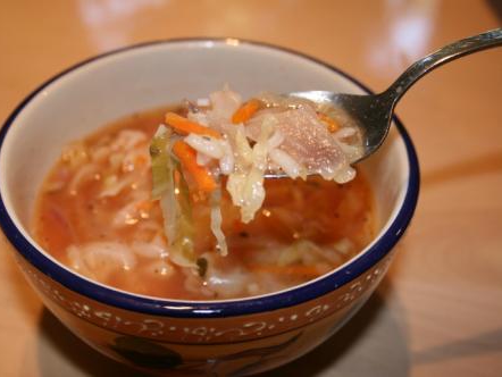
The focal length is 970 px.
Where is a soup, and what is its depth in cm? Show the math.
Position in the image: (135, 236)
Endpoints: (36, 206), (367, 243)
Size in pixels = √((367 − 36)² + (243 − 206)²) = 333 px
True size ≈ 12.9 cm
Depth = focal length × true size ÷ size in pixels = 970 × 12.9 ÷ 333 = 37.6 cm
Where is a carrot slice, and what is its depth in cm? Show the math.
Position in the image: (189, 126)
Endpoints: (165, 118), (219, 136)
Size in pixels = √((219 − 165)² + (136 − 118)²) = 57 px
True size ≈ 2.0 cm
Depth = focal length × true size ÷ size in pixels = 970 × 2.0 ÷ 57 = 34.0 cm
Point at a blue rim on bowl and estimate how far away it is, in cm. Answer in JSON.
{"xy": [199, 308], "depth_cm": 28.6}
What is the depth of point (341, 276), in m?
0.30
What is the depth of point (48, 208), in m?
0.38
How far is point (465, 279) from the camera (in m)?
0.38
